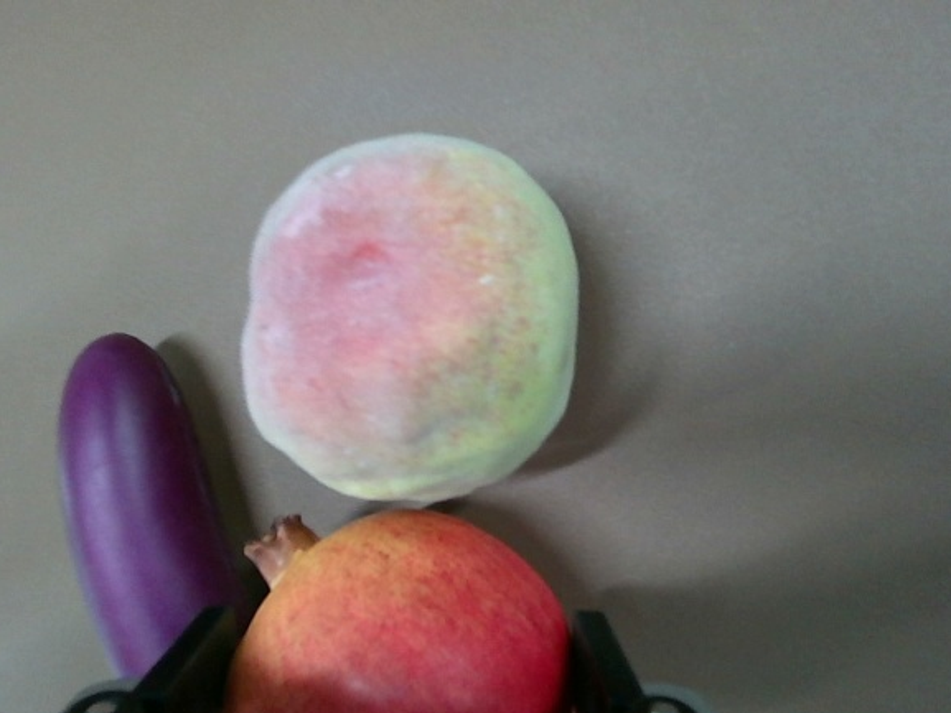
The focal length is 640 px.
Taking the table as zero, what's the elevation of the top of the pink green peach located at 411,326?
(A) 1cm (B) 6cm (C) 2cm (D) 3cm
(B) 6cm
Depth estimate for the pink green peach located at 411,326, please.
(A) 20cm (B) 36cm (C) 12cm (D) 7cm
(C) 12cm
